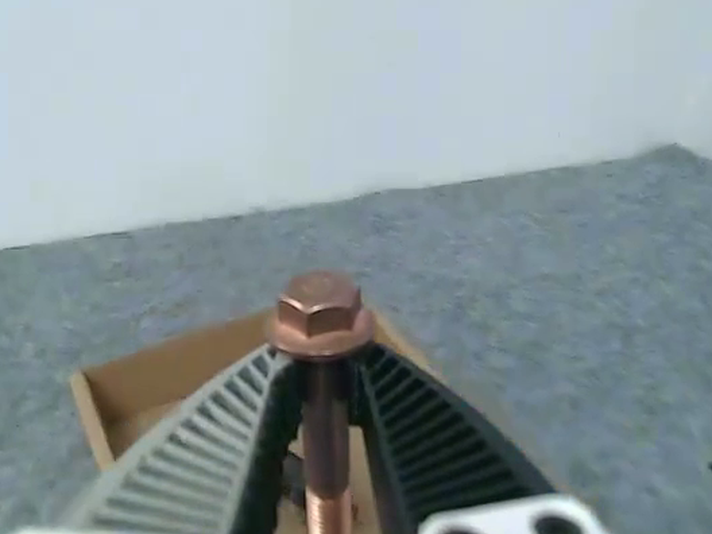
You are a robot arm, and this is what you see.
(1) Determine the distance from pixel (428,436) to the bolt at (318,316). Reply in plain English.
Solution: ~0.03 meters
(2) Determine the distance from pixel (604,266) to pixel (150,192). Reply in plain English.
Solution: ~0.32 meters
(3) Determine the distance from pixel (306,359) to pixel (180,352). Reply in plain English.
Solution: ~0.20 meters
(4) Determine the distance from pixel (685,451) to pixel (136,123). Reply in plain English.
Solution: ~0.37 meters
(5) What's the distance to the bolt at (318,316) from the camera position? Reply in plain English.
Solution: Its depth is about 0.11 meters.
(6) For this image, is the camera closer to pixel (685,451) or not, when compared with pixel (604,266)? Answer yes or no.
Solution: Yes
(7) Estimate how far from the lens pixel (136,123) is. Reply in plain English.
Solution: Depth: 0.40 meters.
